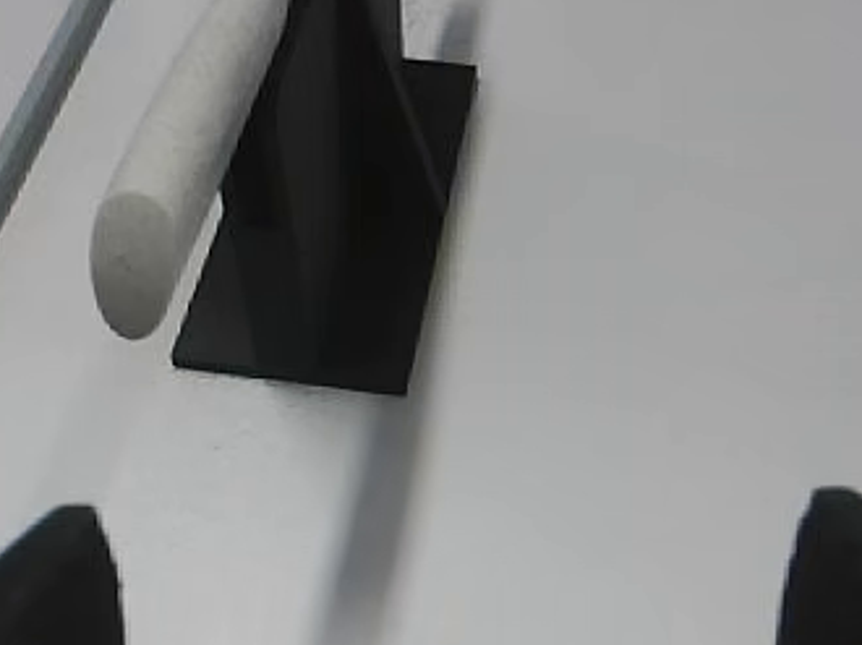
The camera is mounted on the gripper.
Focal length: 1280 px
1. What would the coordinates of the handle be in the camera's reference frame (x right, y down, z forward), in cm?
-6.6, -3.0, 27.4
